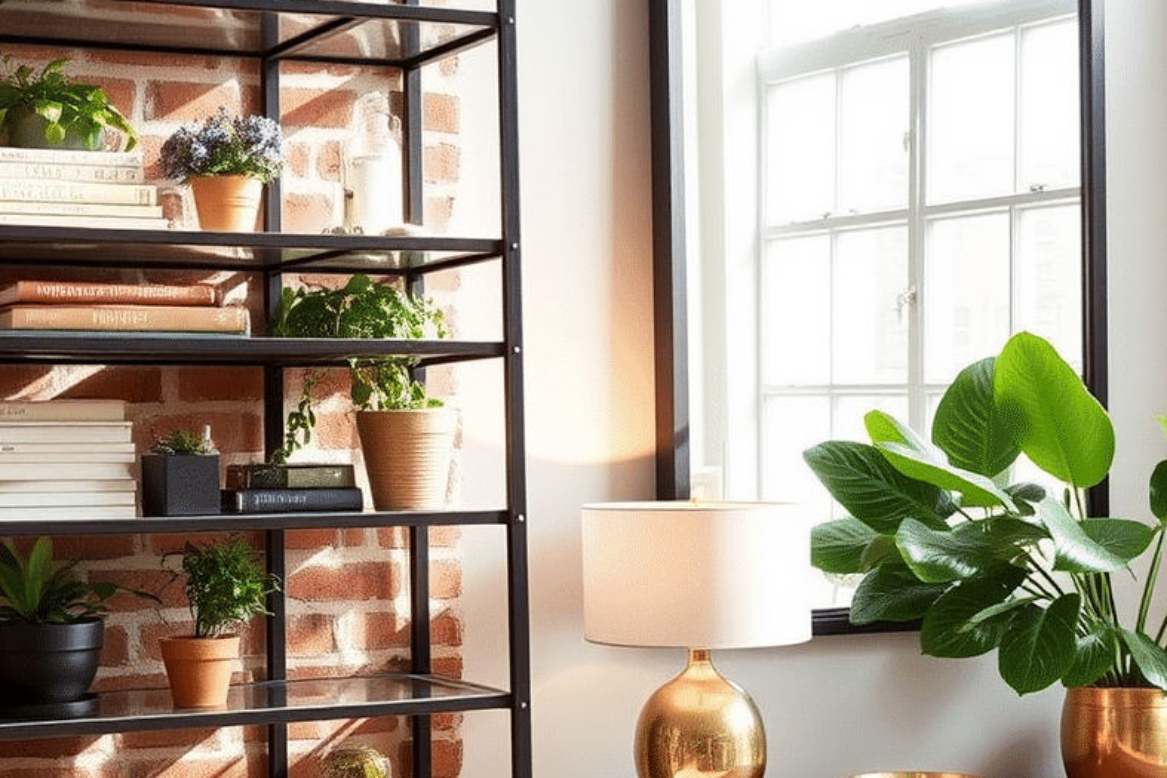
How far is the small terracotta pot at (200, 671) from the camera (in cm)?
293.4
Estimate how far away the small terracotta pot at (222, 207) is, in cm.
287.1
